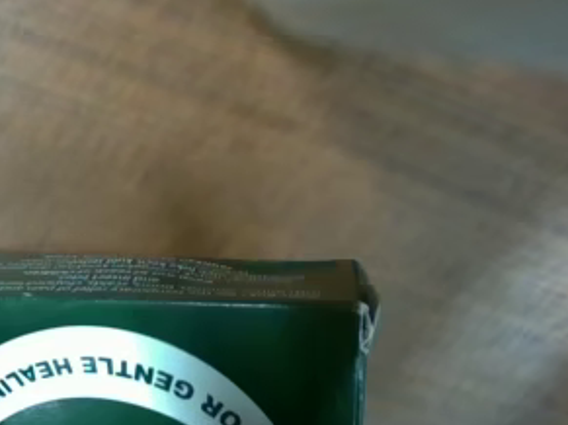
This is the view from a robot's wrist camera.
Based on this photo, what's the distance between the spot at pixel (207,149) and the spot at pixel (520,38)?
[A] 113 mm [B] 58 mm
[B] 58 mm
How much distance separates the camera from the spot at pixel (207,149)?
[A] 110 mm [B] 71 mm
[A] 110 mm
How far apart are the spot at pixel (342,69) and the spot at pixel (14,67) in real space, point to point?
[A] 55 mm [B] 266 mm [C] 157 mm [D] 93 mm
[A] 55 mm
